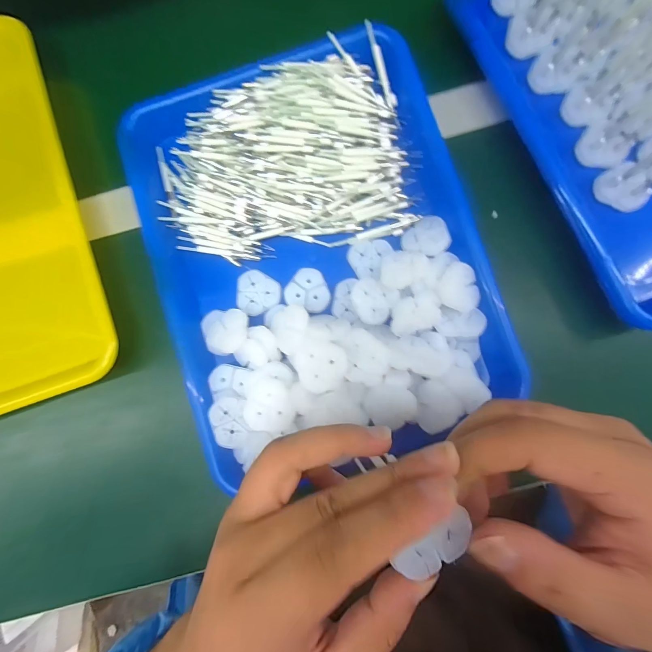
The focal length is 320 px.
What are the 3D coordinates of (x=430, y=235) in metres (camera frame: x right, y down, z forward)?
(0.083, -0.073, 0.256)

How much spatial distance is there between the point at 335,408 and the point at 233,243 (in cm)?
15.7

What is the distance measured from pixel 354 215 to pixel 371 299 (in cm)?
7.1

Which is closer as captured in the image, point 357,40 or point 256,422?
point 256,422

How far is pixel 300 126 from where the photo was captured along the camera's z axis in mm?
251

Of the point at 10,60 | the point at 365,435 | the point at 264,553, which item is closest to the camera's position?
the point at 264,553

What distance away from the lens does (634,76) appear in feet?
0.825

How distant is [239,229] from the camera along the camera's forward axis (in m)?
0.264

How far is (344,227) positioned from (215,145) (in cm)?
12.5

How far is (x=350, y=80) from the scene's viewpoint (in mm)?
254

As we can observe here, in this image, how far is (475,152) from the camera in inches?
11.51

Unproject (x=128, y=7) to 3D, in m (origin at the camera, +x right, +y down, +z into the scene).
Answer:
(-0.537, -0.864, 0.867)

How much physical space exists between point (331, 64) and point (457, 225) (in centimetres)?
16.7

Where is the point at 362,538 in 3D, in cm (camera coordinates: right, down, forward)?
(1.3, 7.3, 11.1)

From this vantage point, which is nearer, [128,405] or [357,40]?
[357,40]

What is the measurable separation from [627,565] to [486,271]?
0.588ft

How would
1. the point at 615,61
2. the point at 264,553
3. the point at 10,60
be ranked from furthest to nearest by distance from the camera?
the point at 10,60 → the point at 615,61 → the point at 264,553

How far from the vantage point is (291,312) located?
245 millimetres

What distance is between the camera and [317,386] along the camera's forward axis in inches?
8.93

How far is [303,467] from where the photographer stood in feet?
0.488

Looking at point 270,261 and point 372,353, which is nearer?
point 372,353

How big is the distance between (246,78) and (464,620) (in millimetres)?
459

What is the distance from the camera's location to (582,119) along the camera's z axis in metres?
0.261
